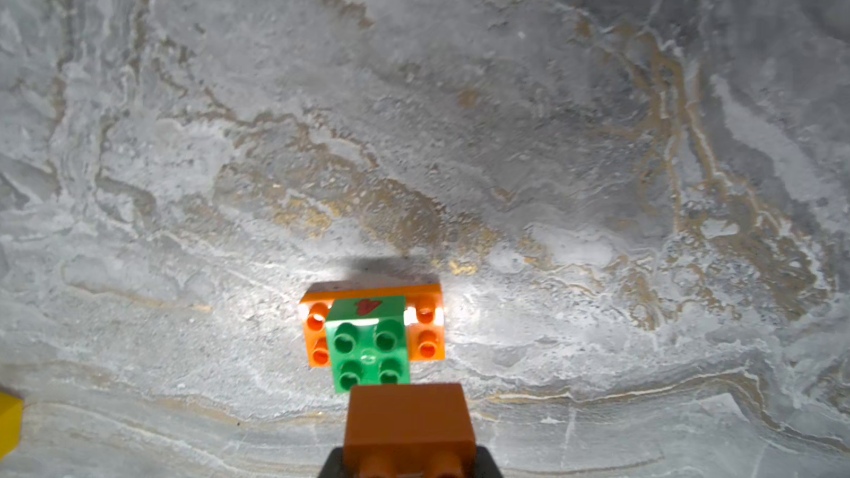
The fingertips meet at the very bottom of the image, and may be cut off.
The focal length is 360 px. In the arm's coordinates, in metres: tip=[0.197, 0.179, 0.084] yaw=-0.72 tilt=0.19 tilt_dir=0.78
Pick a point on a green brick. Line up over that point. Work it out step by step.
Green brick: pixel (366, 333)
Spot straight below the gripper: (414, 469)
Offset right in the image ~ -0.019 m
Offset up in the image ~ 0.013 m
Image right, in the arm's axes = (cos(yaw), sin(yaw)) = (cos(-0.72), sin(-0.72)) = (0.752, -0.659)
Image up, in the arm's axes = (-sin(yaw), cos(yaw)) = (0.659, 0.752)
Move = offset right * image right + offset up * image up = -0.019 * (0.752, -0.659) + 0.013 * (0.659, 0.752) = (-0.006, 0.022) m
Target = tip + move = (0.197, 0.179) + (-0.006, 0.022) = (0.191, 0.201) m
Distance to move = sqrt((-0.006)**2 + 0.022**2) = 0.023 m
Lined up to begin with (within 0.02 m)? 0.023 >= 0.02, so no
